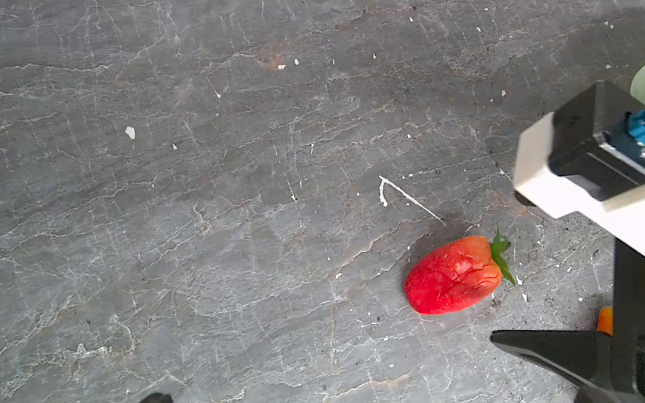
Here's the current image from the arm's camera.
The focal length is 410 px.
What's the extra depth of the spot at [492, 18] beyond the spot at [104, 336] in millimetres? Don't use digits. ninety-five millimetres
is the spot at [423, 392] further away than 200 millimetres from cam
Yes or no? yes
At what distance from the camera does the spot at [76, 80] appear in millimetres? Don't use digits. three hundred forty-seven millimetres
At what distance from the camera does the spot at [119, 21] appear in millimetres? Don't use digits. three hundred sixty-one millimetres
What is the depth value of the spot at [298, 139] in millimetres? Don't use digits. three hundred fifty-three millimetres
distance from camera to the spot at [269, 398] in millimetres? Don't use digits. three hundred eight millimetres
